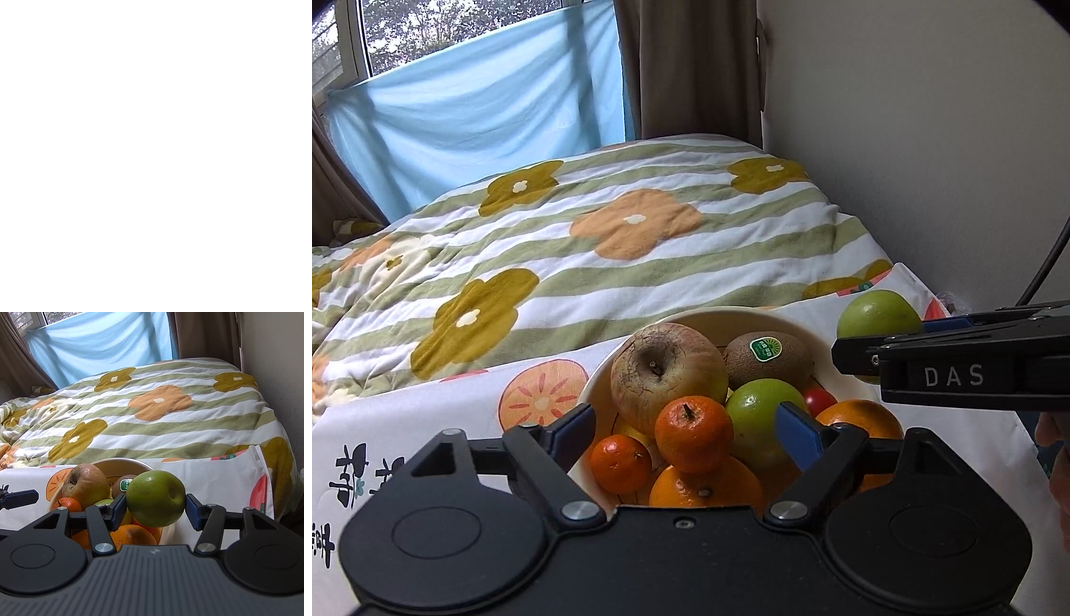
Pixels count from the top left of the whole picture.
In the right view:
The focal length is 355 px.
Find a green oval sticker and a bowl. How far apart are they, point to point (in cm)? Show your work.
Green oval sticker: pixel (765, 349), depth ≈ 23.1 cm
Bowl: pixel (596, 384), depth ≈ 23.0 cm
Difference in the image plane ≈ 11.5 cm
Depth difference = 23.1 − 23.0 = 0.1 cm
Straight-line distance = √(difference in the image plane² + depth difference²) = √(11.5² + 0.1²) = 11.5 cm
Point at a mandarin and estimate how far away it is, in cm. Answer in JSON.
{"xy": [694, 435], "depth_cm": 15.8}
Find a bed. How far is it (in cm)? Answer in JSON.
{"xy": [606, 227], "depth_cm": 74.4}
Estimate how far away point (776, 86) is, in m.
1.021
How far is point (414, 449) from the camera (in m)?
0.228
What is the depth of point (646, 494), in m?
0.201
